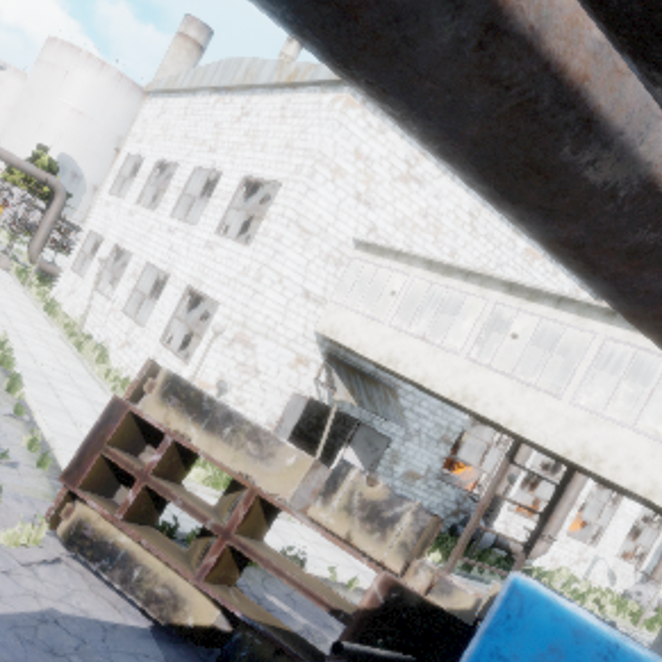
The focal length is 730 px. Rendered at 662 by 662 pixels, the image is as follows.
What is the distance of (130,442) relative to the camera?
10.3 meters

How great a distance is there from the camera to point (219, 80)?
28.7 metres

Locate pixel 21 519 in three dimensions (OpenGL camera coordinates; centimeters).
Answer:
(-444, -274, -1029)

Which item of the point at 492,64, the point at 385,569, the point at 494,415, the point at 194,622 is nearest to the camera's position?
the point at 492,64

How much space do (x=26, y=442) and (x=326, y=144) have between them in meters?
11.9

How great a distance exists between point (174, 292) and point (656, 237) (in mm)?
23540

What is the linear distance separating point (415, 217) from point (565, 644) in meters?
18.8

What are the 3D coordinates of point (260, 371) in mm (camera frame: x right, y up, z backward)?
(-2100, -1310, -21773)

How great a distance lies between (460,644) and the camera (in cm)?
770

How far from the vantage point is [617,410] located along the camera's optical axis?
96.1 feet

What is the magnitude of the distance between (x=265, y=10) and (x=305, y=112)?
21.8 metres

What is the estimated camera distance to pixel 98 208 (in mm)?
35558

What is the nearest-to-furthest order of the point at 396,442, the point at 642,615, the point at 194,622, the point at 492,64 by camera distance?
the point at 492,64 < the point at 194,622 < the point at 396,442 < the point at 642,615

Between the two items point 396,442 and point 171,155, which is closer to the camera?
point 396,442

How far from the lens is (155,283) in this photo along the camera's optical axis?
38.5m

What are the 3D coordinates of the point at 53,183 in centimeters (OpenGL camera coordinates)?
(-1402, 729, -3792)

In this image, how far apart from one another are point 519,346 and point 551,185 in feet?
85.5

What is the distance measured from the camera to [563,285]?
2744 cm

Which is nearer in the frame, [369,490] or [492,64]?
[492,64]

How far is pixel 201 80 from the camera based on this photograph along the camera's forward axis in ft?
99.7

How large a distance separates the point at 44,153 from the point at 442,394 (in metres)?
73.4

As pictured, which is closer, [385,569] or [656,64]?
[656,64]

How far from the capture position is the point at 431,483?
26.6 metres
